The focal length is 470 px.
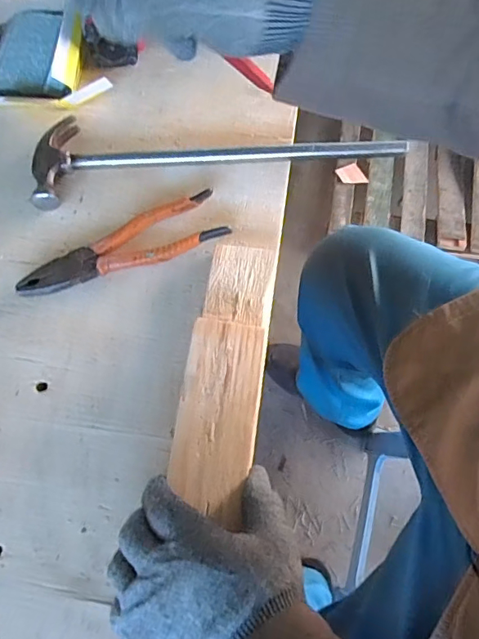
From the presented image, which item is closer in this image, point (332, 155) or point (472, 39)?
point (472, 39)

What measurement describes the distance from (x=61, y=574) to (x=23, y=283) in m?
0.24

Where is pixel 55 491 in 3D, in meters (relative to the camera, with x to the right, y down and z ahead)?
(-0.146, 0.137, 0.374)

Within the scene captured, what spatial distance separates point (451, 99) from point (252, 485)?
27.7 cm

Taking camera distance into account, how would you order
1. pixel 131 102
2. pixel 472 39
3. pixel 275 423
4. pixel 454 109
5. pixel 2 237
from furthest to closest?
pixel 275 423, pixel 131 102, pixel 2 237, pixel 454 109, pixel 472 39

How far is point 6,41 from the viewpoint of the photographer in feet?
1.75

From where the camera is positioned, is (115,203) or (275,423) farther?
(275,423)

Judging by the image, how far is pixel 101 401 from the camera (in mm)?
396

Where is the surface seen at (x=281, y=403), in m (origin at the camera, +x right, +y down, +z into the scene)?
(0.088, 0.175, 0.982)

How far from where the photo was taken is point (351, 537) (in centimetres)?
88.7

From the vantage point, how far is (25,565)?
357 millimetres

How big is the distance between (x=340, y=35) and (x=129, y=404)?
0.30 m

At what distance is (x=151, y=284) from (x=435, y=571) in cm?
34.8

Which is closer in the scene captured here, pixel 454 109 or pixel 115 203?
pixel 454 109

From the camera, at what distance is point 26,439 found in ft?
1.27

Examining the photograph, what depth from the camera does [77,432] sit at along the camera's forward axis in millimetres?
388

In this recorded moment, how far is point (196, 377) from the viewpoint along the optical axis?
37.2cm

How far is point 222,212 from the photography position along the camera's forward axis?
45.5cm

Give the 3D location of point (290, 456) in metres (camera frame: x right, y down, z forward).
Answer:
(0.103, 0.276, 0.949)

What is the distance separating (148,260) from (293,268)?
0.66 metres

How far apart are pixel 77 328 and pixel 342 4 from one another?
1.037 ft

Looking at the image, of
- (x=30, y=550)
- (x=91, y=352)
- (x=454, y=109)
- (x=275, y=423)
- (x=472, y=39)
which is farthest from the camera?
(x=275, y=423)

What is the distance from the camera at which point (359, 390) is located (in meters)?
0.76
